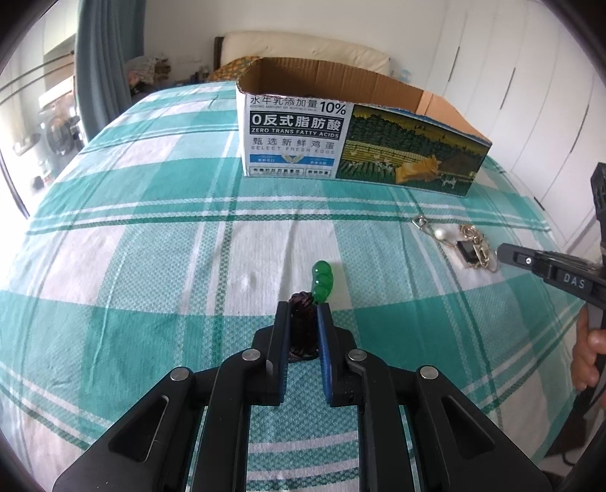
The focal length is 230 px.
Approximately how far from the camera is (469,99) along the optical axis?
58.80 inches

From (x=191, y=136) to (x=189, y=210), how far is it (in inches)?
6.19

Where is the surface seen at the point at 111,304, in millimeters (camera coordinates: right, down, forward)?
(-123, 35, 112)

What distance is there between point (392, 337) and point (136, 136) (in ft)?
1.31

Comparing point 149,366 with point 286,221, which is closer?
point 149,366

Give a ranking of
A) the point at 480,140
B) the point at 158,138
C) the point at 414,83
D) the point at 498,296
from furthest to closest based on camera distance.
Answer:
the point at 414,83 > the point at 158,138 > the point at 480,140 > the point at 498,296

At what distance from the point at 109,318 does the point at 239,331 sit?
8.8 cm

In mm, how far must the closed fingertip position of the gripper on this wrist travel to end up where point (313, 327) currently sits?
20

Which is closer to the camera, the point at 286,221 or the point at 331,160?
the point at 286,221

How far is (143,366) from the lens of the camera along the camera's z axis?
0.09m

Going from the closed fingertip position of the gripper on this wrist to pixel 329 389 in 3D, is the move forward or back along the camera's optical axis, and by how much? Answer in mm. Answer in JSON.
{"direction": "back", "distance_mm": 66}

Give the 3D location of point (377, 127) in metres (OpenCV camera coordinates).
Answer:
(0.066, -0.107, 0.176)

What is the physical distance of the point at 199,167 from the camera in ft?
0.70

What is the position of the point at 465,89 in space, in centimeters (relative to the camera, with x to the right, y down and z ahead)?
(167.3, -164.0, 149.7)

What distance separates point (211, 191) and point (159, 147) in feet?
0.45

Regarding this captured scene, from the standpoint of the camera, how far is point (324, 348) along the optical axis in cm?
7.9

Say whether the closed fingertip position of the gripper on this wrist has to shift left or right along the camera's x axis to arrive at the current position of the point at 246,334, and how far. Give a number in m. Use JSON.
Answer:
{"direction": "left", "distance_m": 0.029}

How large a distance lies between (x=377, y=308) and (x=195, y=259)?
122 mm

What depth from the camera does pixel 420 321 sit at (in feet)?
0.44

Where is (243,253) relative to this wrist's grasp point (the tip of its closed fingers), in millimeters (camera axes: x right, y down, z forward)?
(-38, -33, 22)

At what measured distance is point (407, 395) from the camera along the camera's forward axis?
0.06 meters

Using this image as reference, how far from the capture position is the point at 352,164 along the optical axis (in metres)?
0.21

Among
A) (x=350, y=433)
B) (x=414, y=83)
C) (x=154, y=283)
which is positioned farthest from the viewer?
(x=414, y=83)

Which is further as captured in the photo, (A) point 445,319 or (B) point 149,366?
(A) point 445,319

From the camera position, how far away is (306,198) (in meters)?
0.20

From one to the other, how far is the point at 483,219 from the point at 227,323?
301 millimetres

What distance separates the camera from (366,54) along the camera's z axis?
5.420ft
